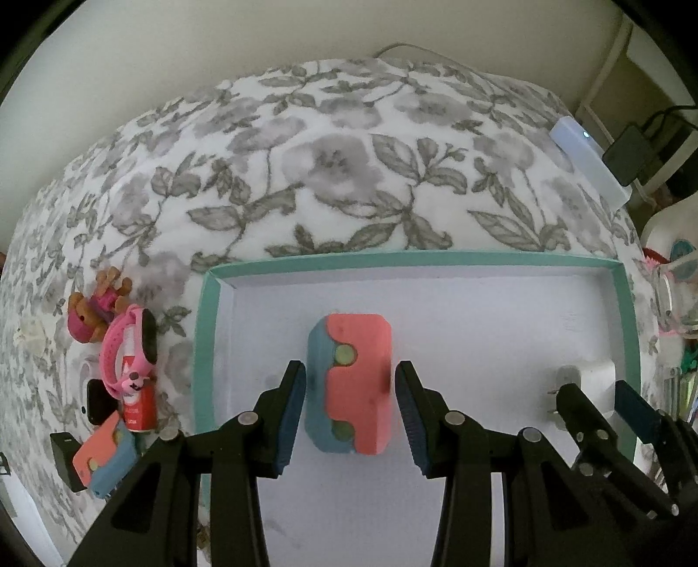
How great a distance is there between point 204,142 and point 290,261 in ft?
0.62

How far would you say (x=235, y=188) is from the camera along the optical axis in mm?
183

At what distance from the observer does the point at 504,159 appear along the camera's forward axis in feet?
0.60

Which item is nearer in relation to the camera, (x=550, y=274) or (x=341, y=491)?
(x=341, y=491)

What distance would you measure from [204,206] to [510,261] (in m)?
0.22

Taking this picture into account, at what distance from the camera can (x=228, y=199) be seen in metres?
0.18

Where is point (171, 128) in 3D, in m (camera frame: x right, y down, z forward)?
(-0.213, -0.207, 0.221)

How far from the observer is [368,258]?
0.445 feet

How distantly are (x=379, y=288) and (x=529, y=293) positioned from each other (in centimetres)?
10.3

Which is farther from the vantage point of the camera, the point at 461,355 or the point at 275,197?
the point at 275,197

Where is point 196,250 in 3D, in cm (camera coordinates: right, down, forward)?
(-11.1, -3.6, 17.1)

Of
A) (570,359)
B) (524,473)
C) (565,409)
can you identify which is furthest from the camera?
(570,359)

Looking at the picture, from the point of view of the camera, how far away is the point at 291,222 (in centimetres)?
17.1

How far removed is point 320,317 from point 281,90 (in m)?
0.25

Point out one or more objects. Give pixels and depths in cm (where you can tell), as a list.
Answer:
- charger [593, 375]
- pink-and-blue block [353, 383]: 12.2 cm
- small red can [139, 405]: 12.8 cm
- pink watch [131, 349]: 14.0 cm
- teal-rimmed tray [205, 349]: 12.9 cm

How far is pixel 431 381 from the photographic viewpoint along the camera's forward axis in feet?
0.46

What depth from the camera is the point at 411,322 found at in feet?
0.49

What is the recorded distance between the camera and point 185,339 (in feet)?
0.51
